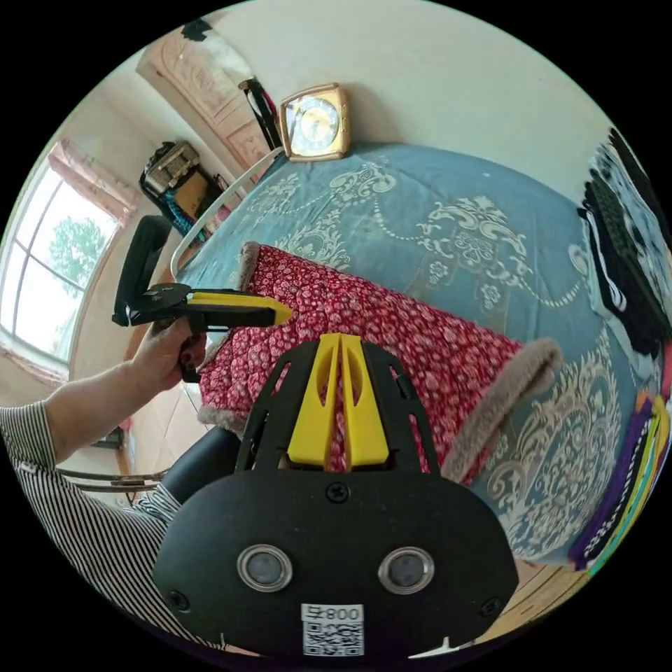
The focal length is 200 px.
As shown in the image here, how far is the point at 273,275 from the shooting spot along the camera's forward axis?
394mm

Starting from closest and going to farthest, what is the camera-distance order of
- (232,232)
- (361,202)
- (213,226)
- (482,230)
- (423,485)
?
(423,485)
(482,230)
(361,202)
(232,232)
(213,226)

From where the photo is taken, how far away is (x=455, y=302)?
0.358m

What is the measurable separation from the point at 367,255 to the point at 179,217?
2565 millimetres

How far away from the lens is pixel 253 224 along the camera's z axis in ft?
2.336

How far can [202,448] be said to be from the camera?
0.343m

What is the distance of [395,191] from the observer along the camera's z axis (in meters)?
0.508

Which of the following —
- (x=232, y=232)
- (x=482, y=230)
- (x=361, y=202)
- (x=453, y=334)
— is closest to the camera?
(x=453, y=334)

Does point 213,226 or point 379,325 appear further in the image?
point 213,226

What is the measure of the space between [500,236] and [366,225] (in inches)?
14.57

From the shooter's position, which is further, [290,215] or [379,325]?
[290,215]

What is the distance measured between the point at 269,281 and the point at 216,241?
69.7cm

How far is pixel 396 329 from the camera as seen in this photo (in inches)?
11.40

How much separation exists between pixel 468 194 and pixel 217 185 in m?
2.629

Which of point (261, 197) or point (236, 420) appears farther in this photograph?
point (261, 197)

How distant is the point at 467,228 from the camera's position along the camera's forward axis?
0.394 m

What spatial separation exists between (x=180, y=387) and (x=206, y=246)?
1.462m

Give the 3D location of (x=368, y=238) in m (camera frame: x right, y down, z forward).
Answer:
(0.083, -0.278, 0.483)

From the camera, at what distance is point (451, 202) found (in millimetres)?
427

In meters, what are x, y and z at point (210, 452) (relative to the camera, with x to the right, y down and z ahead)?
(-0.281, 0.243, 0.338)

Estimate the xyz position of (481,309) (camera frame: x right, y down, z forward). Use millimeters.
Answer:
(292, -65, 334)

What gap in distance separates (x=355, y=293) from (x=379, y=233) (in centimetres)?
27.2

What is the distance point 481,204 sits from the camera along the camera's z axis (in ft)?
1.291
